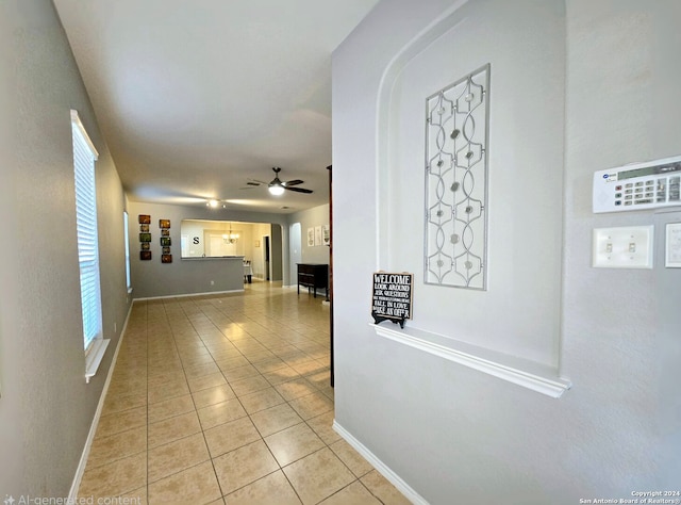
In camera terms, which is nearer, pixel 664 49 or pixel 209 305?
pixel 664 49

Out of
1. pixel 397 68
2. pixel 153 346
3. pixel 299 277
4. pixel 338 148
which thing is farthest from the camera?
pixel 299 277

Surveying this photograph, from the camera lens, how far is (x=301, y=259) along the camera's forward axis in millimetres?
8883

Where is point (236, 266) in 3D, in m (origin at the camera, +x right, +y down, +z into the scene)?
(-3.13, 0.43, 8.31)

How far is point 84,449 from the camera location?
165cm

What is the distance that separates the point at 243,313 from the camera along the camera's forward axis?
5.55 meters

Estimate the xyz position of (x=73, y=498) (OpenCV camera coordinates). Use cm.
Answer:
(-134, 124, 139)

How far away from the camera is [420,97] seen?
1.42 meters

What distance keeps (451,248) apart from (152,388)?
2.90 meters

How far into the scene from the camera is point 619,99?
0.73m

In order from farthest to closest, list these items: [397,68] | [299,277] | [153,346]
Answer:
[299,277], [153,346], [397,68]

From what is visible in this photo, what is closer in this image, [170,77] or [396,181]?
[396,181]

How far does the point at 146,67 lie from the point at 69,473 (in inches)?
96.1

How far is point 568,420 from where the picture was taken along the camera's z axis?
0.85 meters

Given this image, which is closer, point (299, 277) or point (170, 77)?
point (170, 77)

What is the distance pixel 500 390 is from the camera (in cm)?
102

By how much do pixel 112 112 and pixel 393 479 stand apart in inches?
143

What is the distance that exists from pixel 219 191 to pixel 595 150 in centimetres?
601

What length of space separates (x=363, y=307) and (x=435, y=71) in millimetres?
1293

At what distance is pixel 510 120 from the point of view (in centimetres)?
108

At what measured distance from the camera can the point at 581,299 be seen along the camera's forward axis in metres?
0.81

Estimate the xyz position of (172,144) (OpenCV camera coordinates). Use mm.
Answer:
(-2010, -1295, 3303)

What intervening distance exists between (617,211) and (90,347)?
3.17 meters
